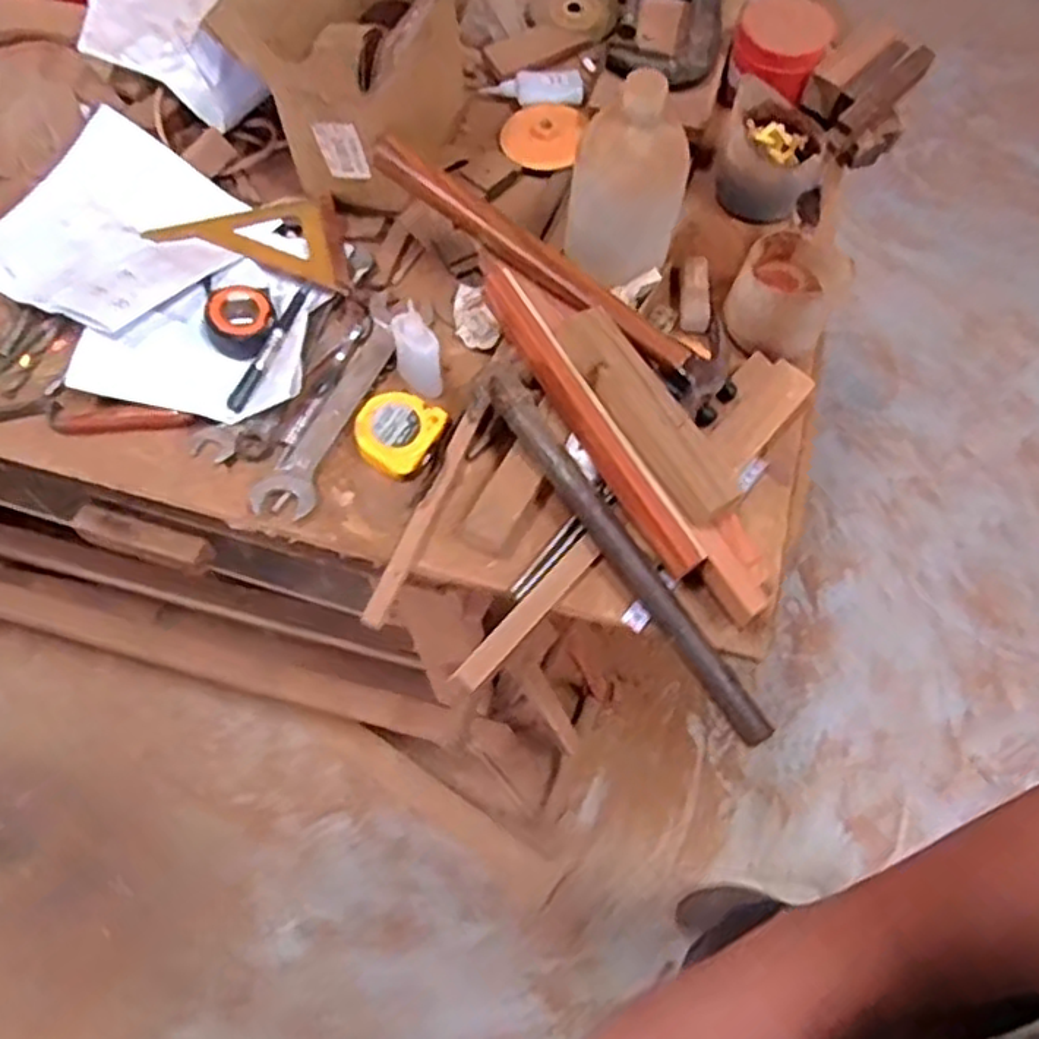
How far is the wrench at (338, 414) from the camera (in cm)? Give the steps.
Edge pixels: (409, 302), (259, 514)
True size across the view ≈ 22.9 cm
Size in pixels = √((409 - 259)² + (514 - 302)²) = 260 px
Focal length ≈ 850 px
Depth = focal length · true size / size in pixels = 850 · 22.9 / 260 = 74.9 cm
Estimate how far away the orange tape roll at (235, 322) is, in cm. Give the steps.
Edge pixels: (239, 285), (239, 360)
True size across the view ≈ 6.7 cm
Size in pixels = 360 - 285 = 75 px
Depth = focal length · true size / size in pixels = 850 · 6.7 / 75 = 75.9 cm
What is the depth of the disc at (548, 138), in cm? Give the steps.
Edge pixels: (498, 137), (581, 137)
True size across the view ≈ 8.7 cm
Size in pixels = 581 - 498 = 83 px
Depth = focal length · true size / size in pixels = 850 · 8.7 / 83 = 89.1 cm
